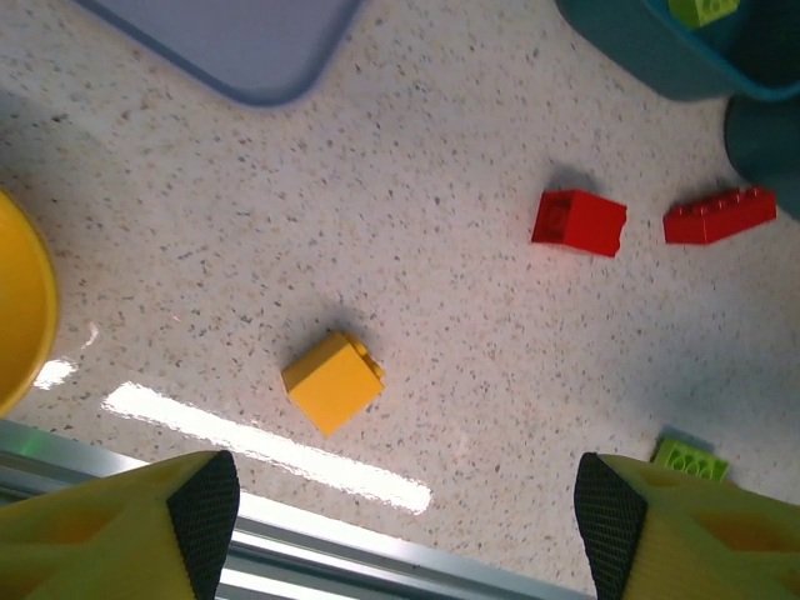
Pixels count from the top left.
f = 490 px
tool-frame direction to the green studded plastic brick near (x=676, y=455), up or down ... Down
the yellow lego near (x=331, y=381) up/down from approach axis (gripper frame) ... Down 7.1 cm
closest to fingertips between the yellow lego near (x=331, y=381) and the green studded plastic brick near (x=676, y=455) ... The yellow lego
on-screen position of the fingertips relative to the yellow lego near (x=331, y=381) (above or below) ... Below
